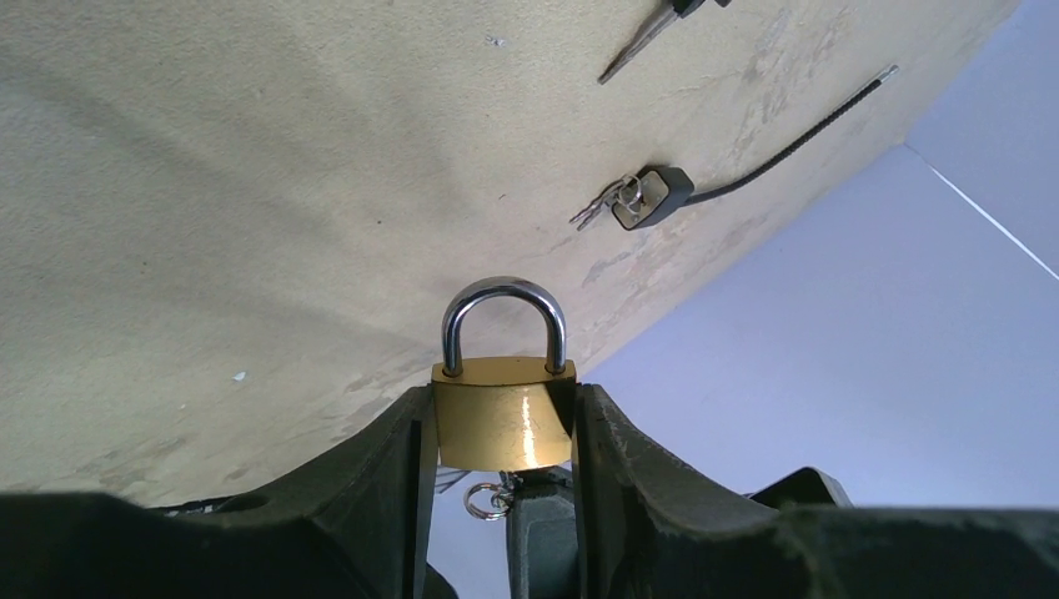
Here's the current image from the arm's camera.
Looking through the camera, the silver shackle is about 0.12 meters away.
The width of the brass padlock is 0.04 meters.
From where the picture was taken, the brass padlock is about 0.13 meters away.
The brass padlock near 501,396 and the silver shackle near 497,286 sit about 0.03 meters from each other.
